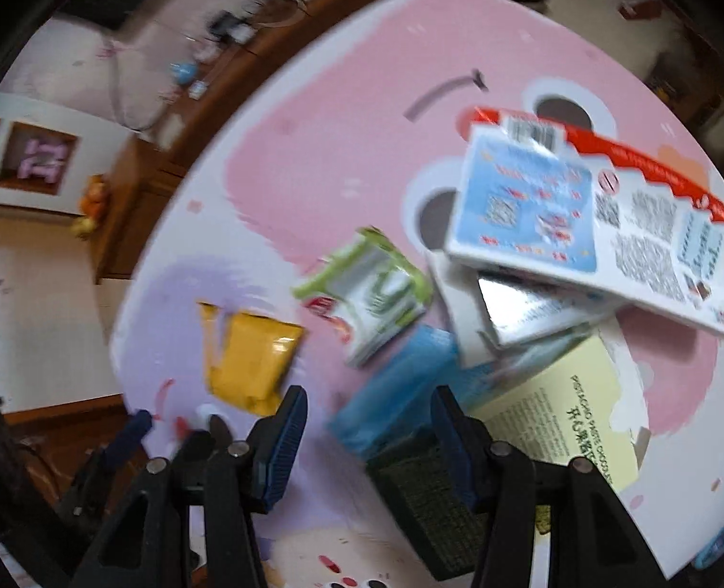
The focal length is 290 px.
<question>How far is the surface at (x=243, y=431) located from the surface at (x=262, y=91) (mm)?</question>
<answer>314</answer>
<question>Give me the direct distance from the surface at (x=264, y=376) to the surface at (x=329, y=229). Report lengths in mm.</question>
<answer>102</answer>
<question>Between the surface at (x=444, y=439) and the surface at (x=430, y=94), how far is it (mm)?</question>
<answer>206</answer>
<question>Please verify whether the lens is less than 100 mm from the surface at (x=264, y=376).</question>
<answer>nope</answer>
<question>For this photo, is the surface at (x=262, y=91) or the surface at (x=430, y=94) closer to the camera?</question>
<answer>surface at (x=430, y=94)</answer>
